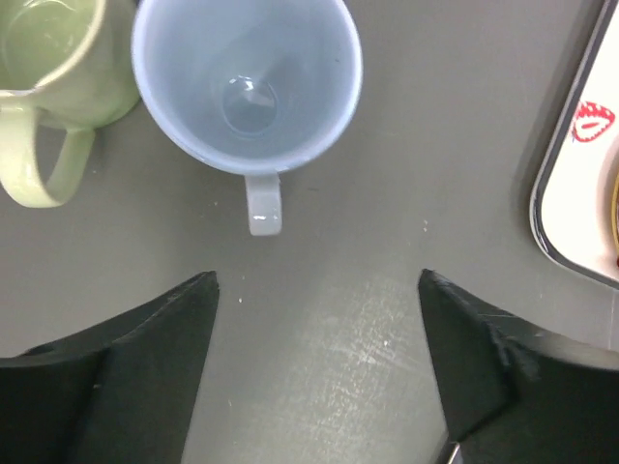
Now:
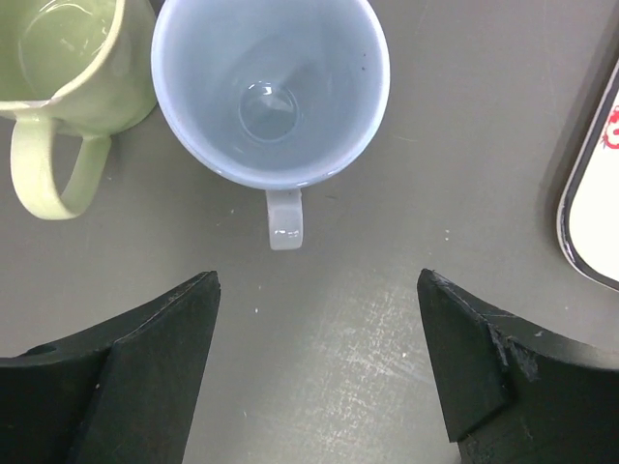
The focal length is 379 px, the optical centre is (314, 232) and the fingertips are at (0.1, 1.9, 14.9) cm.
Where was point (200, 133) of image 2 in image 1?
[182, 124]
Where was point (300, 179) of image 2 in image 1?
[277, 164]
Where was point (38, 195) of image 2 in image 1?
[22, 184]
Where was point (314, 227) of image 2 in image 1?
[296, 218]
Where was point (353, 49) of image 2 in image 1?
[328, 43]
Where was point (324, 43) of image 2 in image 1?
[301, 38]
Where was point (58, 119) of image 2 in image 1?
[42, 109]
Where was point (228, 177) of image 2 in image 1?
[210, 164]
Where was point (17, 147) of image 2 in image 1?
[1, 136]
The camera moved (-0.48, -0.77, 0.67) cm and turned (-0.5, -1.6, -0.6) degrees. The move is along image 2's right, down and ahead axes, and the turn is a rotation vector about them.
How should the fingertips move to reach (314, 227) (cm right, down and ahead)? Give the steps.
Match in image 1: (296, 218)
Lens distortion: small
Corrected for the turn = (296, 218) rotated by (0.5, 1.6, 0.6) degrees = (307, 215)
Shift in y = 215 - 227 = -12 px
Pixels from centre = 215 - 232 = -17 px
Depth = (focal length * move down - pixels from centre * move ahead) / shift = (379 * (-0.77) - (-17) * 0.67) / (-12) = (-291.83 - (-11.39)) / (-12) = -280.44 / (-12) = 23.4 cm
Right of the camera = (x - centre x) * depth / focal length = (314 - 314) * 23.4 / 379 = 0.0 cm
Down from the camera = (y - centre y) * depth / focal length = (227 - 232) * 23.4 / 379 = -0.3 cm
Offset = (right, down, depth) - fingertips = (0.0, -0.3, 23.4) - (0.1, 1.9, 14.9) = (-0.1, -2.2, 8.5) cm
If I closed now, would that point be between the fingertips? no
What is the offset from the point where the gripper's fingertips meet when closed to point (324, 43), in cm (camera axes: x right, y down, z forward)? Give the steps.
Match in image 1: (301, 38)
Lens distortion: small, but there's too little parallax to triangulate reliably
Estimated depth ≈ 16.3 cm
Right of the camera = (x - centre x) * depth / focal length = (324 - 314) * 16.3 / 379 = 0.4 cm
Down from the camera = (y - centre y) * depth / focal length = (43 - 232) * 16.3 / 379 = -8.1 cm
Offset = (right, down, depth) - fingertips = (0.4, -8.1, 16.3) - (0.1, 1.9, 14.9) = (0.3, -10.0, 1.4) cm
If I closed now, would that point be between the fingertips? no
